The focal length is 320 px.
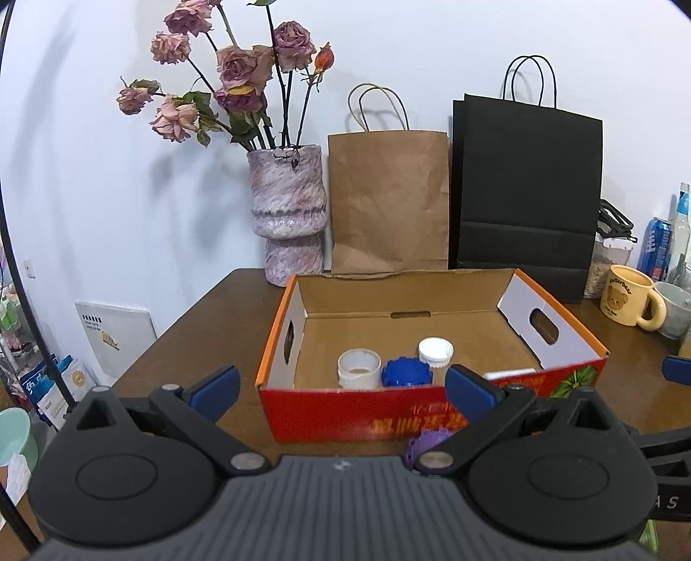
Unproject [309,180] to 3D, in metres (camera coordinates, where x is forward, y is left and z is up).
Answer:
(0.496, 0.055, 0.173)

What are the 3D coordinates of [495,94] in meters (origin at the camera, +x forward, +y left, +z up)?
(0.459, -0.275, 0.352)

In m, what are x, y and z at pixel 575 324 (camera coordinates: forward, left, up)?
(0.292, -0.259, -0.040)

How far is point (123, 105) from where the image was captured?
1.310ft

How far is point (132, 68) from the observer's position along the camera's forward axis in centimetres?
52.4

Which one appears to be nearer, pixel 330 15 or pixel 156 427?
pixel 156 427

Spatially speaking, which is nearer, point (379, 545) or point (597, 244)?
point (379, 545)

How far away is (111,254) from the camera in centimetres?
76.4

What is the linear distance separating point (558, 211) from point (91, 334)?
1418 millimetres

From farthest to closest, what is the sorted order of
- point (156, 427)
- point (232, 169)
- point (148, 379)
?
point (232, 169) → point (148, 379) → point (156, 427)

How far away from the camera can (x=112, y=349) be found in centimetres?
92.5

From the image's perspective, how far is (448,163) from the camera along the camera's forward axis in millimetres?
506

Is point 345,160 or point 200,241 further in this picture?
point 200,241

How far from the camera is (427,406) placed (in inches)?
9.42

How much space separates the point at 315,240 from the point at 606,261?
54.7 centimetres

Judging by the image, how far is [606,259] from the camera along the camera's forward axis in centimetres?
44.5

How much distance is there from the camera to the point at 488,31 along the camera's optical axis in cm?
40.5

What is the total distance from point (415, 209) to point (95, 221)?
877 mm

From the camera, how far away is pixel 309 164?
0.484m

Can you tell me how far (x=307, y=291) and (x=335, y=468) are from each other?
39.4 centimetres

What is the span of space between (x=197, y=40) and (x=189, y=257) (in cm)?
51.5

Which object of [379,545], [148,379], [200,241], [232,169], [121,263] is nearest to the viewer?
[379,545]

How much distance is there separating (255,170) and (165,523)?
513 millimetres
